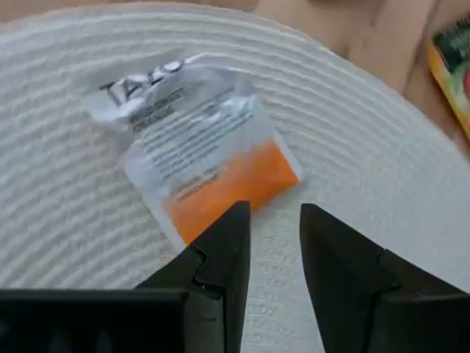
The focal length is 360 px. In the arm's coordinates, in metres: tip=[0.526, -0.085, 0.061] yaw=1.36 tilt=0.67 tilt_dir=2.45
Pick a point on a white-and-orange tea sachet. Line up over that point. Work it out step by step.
White-and-orange tea sachet: pixel (203, 156)
Going straight down, the gripper lands at: (238, 227)
Gap right in the picture ≈ -0.016 m
Gap up in the picture ≈ 0.029 m
Picture right, in the arm's axes = (cos(yaw), sin(yaw)) = (cos(1.36), sin(1.36)) = (0.209, 0.978)
Picture up, in the arm's axes = (-sin(yaw), cos(yaw)) = (-0.978, 0.209)
Move = gap right · picture right + gap up · picture up = -0.016 · (0.209, 0.978) + 0.029 · (-0.978, 0.209) = (-0.032, -0.010) m
Goal = tip + move = (0.526, -0.085) + (-0.032, -0.010) = (0.494, -0.095) m
Distance to move = √((-0.032)² + (-0.010)²) = 0.034 m
Already lined up (within 0.02 m)? 0.034 ≥ 0.02, so no
